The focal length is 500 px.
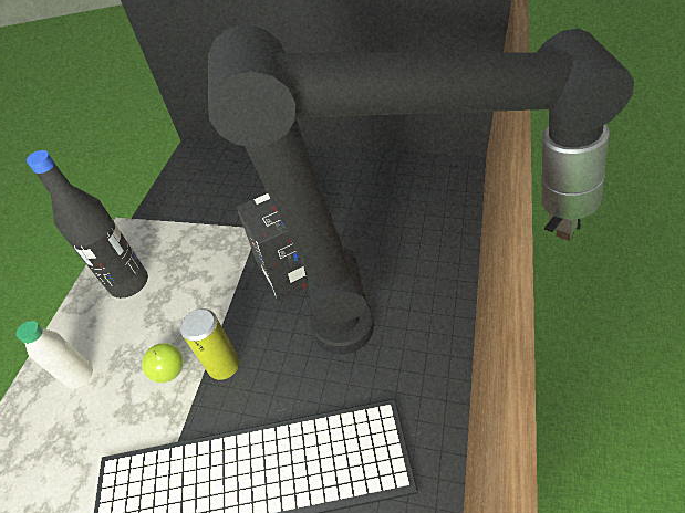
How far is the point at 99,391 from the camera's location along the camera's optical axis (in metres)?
0.80

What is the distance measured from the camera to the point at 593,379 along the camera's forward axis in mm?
1412

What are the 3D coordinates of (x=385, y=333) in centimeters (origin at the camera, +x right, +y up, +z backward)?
(7.1, -12.6, -82.1)

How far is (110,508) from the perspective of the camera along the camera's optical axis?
0.68 meters

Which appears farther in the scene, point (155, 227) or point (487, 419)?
point (155, 227)

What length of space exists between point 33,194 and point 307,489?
2.06m

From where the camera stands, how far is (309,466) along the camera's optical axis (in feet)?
2.25

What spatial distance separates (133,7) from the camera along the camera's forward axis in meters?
0.97

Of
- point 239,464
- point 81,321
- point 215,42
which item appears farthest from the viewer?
point 81,321

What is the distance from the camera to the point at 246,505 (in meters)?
0.66

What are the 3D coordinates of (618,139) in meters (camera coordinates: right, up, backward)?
(1.119, 0.474, -2.024)

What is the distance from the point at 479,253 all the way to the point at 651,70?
2.01m

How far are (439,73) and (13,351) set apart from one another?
1.74 metres

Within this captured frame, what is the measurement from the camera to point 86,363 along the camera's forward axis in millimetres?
816

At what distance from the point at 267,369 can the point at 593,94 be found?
590 millimetres

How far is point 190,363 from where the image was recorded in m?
0.82

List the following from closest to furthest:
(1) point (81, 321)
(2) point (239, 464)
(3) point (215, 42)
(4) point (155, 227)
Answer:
(3) point (215, 42) → (2) point (239, 464) → (1) point (81, 321) → (4) point (155, 227)

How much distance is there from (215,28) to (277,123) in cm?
62.5

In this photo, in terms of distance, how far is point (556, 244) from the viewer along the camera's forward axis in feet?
5.65

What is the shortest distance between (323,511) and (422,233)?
0.51 metres

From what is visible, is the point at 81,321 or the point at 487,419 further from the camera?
the point at 81,321

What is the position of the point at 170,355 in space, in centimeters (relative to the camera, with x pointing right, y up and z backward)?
(-26.5, -15.3, -77.5)
